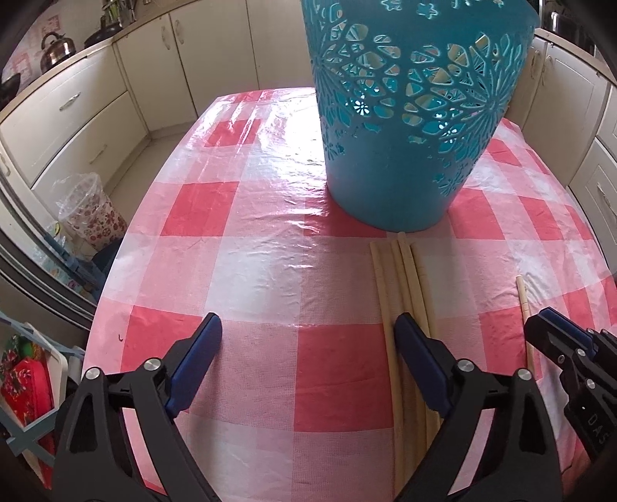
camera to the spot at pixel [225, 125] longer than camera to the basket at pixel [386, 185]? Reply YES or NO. YES
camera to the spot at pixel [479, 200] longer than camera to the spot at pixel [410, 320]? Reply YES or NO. YES
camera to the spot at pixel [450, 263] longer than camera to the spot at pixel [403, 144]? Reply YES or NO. YES
